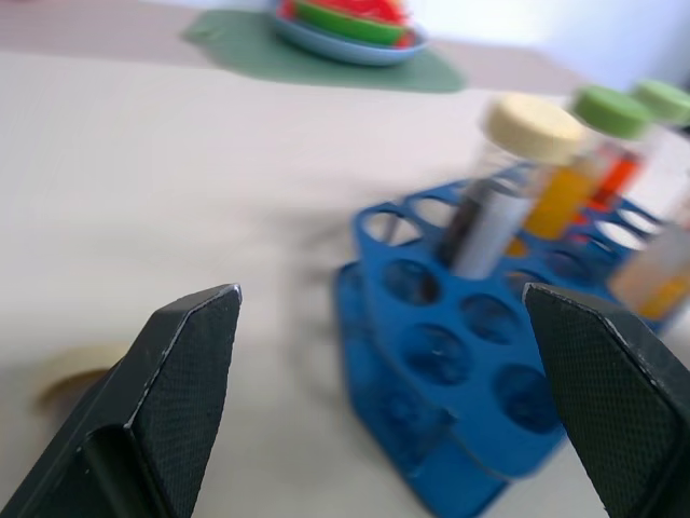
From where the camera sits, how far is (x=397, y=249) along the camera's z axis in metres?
0.202

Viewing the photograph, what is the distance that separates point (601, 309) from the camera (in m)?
0.076

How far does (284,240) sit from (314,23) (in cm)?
32.5

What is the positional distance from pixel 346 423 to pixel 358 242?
0.081m

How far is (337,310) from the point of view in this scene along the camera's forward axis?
22.4 cm

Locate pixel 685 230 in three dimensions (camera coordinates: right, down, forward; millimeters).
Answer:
(150, -15, 182)

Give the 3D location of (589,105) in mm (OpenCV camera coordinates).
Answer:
(117, -76, 199)

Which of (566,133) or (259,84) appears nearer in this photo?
(566,133)

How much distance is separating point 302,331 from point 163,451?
0.147m

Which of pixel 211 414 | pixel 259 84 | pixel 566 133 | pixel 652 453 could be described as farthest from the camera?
pixel 259 84

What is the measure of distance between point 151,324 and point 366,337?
13.7 centimetres

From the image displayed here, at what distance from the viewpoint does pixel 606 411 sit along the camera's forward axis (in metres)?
0.071

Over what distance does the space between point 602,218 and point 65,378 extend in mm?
301

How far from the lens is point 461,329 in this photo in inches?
6.85

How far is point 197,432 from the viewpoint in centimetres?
7.4

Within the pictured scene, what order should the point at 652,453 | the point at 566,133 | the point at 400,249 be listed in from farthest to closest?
the point at 400,249 > the point at 566,133 > the point at 652,453

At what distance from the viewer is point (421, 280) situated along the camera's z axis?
201 mm

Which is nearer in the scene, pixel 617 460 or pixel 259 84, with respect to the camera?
pixel 617 460

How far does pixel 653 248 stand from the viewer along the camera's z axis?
19.6cm

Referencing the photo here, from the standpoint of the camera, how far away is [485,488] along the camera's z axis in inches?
6.48

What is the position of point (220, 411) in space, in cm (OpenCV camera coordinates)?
(-2.5, 3.0, 8.6)

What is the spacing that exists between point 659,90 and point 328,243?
0.679 feet
